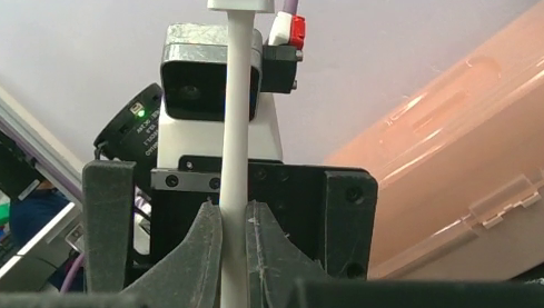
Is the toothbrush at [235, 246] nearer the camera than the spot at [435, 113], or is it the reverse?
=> the toothbrush at [235, 246]
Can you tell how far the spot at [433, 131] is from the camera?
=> 57.7 centimetres
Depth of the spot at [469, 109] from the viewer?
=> 55.6 centimetres
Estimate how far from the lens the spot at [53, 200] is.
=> 98.4 centimetres
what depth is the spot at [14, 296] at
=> 3.3 centimetres
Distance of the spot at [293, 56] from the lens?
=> 20.1 centimetres
